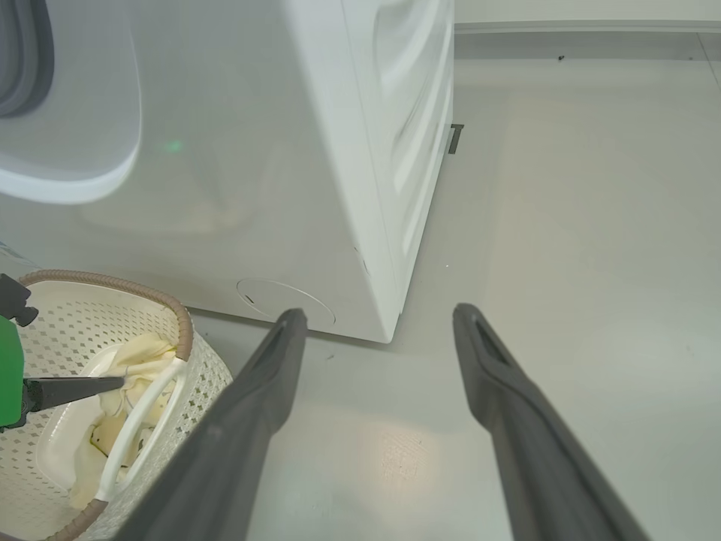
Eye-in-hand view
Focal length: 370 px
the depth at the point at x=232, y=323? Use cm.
About 49.9 centimetres.

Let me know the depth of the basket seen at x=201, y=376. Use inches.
About 13.8 inches.

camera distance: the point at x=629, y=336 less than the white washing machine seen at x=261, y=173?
No.

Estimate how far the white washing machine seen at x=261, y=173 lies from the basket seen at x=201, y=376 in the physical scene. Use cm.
About 21.8 centimetres.

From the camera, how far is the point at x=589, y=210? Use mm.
About 493 millimetres.

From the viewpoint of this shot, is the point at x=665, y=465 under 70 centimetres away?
Yes.

